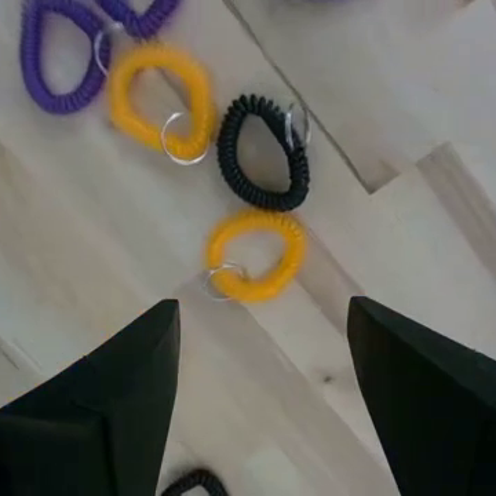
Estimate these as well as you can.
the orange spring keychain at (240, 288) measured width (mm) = 51
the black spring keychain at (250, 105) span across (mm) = 42
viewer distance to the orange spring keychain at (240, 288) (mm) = 242
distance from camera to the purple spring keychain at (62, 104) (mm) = 220
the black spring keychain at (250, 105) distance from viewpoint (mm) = 210
